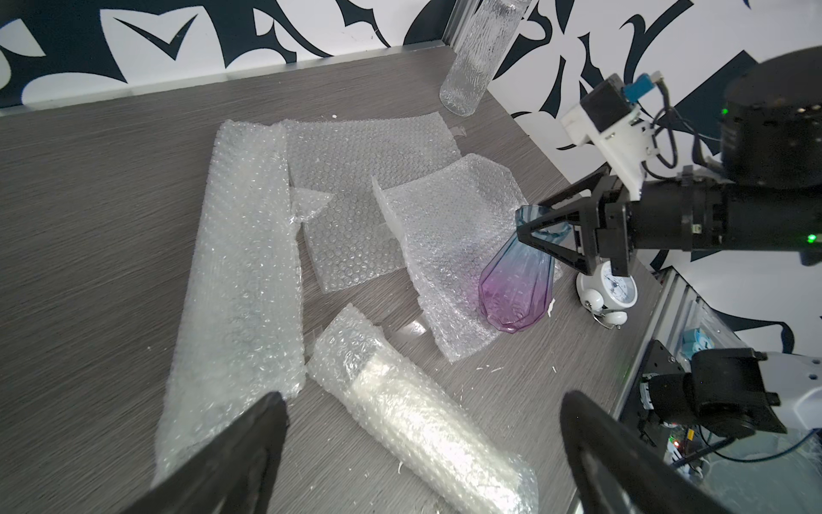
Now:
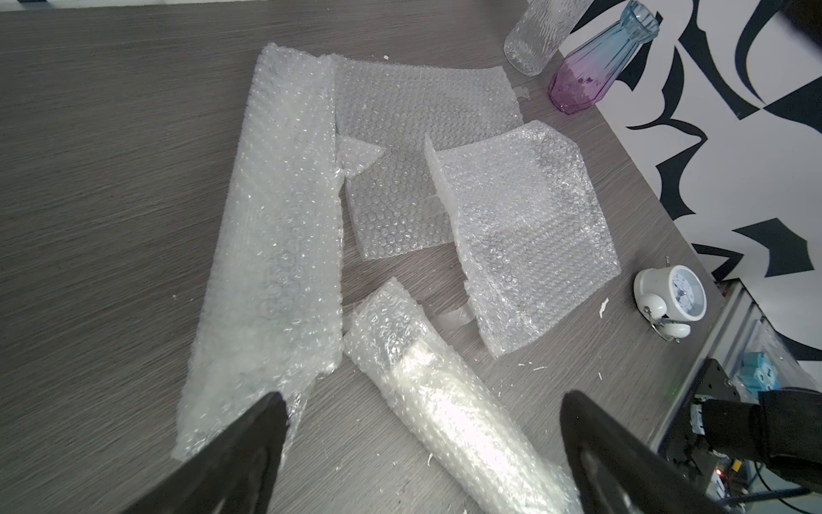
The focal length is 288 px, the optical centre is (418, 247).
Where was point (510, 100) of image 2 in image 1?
[448, 138]
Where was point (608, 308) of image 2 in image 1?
[555, 307]
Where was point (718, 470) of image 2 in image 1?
[676, 442]
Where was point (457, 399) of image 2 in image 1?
[411, 401]
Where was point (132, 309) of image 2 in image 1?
[109, 364]
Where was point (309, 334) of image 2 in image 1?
[270, 358]
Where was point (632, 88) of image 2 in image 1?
[554, 116]
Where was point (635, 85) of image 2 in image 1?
[556, 113]
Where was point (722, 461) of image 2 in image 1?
[676, 432]
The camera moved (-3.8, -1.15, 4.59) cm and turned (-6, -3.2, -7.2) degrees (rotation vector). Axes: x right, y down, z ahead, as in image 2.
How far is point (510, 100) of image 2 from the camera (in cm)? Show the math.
In image 1: (448, 138)
Lens distortion: small, but non-square pixels can throw off triangulation
Depth by eye ≈ 47.7 cm
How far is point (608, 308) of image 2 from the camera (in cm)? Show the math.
In image 1: (555, 307)
Lens distortion: small
Without the rotation = (555, 307) rotated by (6, 3.2, 7.2) degrees = (565, 295)
Shift in x = 565 − 608 = -43 px
Pixels from centre = 565 − 418 = 147 px
Depth = (focal length × move right − pixels from centre × move ahead) / shift = (288 × (-3.8) − 147 × 4.59) / (-43) = (-1094.4 − 674.73) / (-43) = -1769.13 / (-43) = 41.1 cm
